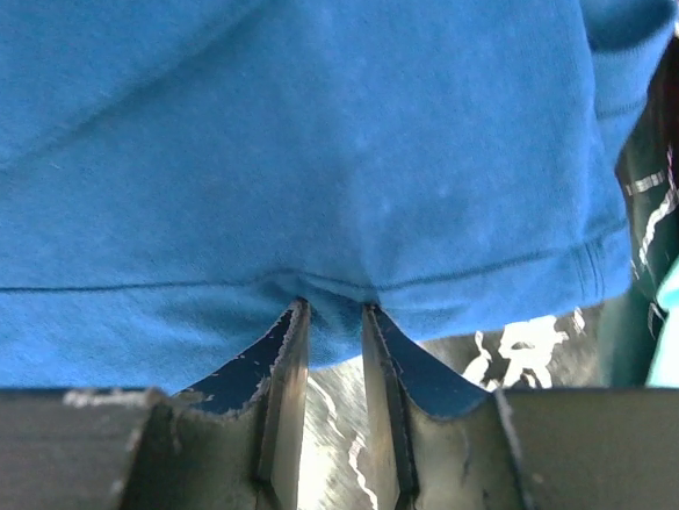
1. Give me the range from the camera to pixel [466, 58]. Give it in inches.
5.1 inches
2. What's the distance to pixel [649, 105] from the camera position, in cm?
15.6 centimetres
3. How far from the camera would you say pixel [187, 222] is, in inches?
5.2 inches
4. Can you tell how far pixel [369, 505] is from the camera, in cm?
22.3 centimetres
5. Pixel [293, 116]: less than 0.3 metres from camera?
yes
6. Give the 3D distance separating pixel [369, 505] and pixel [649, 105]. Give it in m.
0.210 metres
